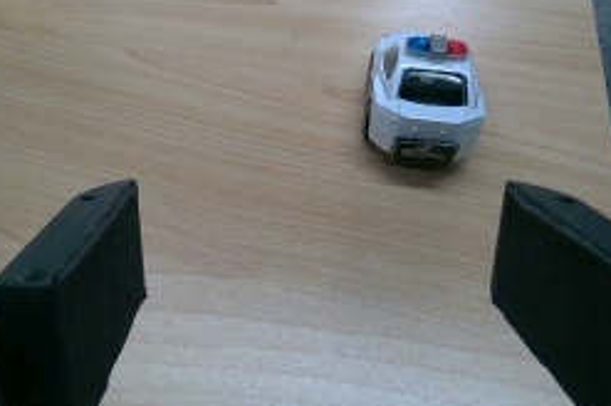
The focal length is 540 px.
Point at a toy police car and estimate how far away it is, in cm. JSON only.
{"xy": [426, 107], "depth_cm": 18.4}
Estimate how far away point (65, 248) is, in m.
0.076
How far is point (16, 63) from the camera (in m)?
0.239
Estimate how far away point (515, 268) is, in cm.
9.5
